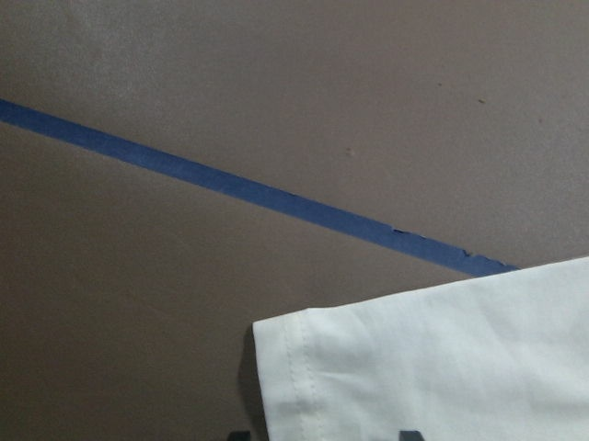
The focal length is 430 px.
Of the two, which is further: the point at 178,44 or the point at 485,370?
the point at 178,44

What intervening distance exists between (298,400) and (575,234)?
13.7cm

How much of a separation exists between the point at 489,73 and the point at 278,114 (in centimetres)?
10.6

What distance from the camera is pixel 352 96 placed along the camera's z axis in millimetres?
202

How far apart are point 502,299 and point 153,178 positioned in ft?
0.504

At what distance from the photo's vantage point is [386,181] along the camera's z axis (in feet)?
0.618

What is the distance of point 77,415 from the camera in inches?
6.02

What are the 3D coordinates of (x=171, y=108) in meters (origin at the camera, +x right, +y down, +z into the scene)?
(-0.056, -0.052, 0.195)

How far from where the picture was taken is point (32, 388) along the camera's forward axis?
0.155 meters

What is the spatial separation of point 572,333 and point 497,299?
0.104 feet

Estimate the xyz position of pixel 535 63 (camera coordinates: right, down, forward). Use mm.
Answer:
(120, -80, 213)

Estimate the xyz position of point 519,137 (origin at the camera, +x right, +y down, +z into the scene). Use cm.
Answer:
(10.4, -4.0, 19.9)

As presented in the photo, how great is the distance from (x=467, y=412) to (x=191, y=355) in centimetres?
10.4

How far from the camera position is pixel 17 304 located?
165mm

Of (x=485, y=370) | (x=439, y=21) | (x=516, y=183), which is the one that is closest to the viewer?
(x=485, y=370)

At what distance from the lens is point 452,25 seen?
0.219m

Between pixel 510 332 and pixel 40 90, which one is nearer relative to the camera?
pixel 510 332

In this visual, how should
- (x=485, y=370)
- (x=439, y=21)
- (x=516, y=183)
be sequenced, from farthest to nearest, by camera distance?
(x=439, y=21) → (x=516, y=183) → (x=485, y=370)

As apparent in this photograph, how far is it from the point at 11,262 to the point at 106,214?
40 millimetres

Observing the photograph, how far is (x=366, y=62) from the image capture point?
20.9 cm

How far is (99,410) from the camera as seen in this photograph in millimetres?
154

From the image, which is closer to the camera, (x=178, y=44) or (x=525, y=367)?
(x=525, y=367)

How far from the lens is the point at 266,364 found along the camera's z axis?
0.159 meters
